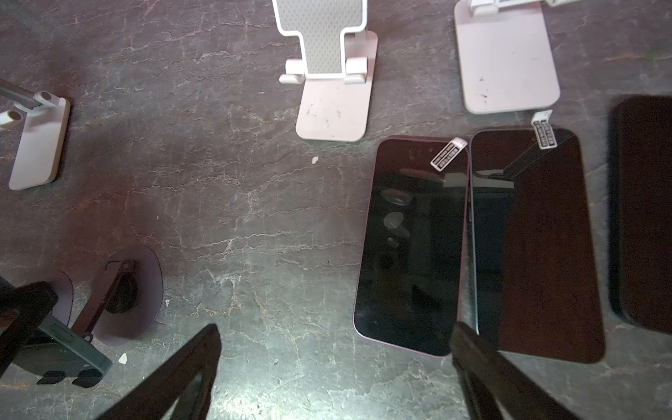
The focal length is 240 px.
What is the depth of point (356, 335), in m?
0.178
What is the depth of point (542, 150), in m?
0.171
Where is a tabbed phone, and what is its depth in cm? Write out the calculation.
Position in the image: (404, 314)
Edge pixels: (365, 236), (461, 250)
Apparent size = sqrt((461 - 365)^2 + (250 - 236)^2) = 97 px
Actual size: about 6.9 cm
Depth = focal length * actual size / apparent size = 240 * 6.9 / 97 = 17.1 cm
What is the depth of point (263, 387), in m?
0.182
